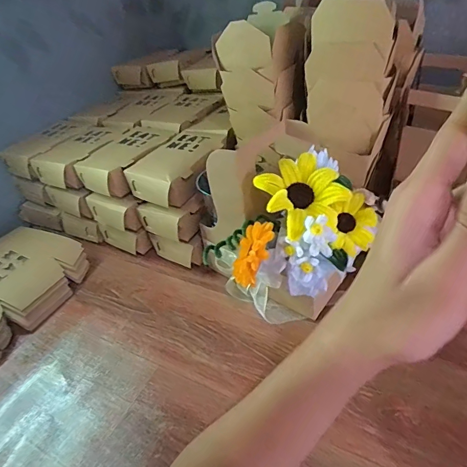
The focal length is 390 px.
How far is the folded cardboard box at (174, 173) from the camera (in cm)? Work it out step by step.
Endpoints: (135, 197), (225, 136)
True size ≈ 16.5 cm
Apparent size = √((225 − 135)² + (197 − 136)²) = 109 px
Depth = focal length × true size ÷ apparent size = 390 × 16.5 ÷ 109 = 59.0 cm
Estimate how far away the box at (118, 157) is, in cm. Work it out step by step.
Endpoints: (86, 189), (173, 133)
True size ≈ 16.8 cm
Apparent size = √((173 − 86)² + (189 − 133)²) = 103 px
Depth = focal length × true size ÷ apparent size = 390 × 16.8 ÷ 103 = 63.6 cm
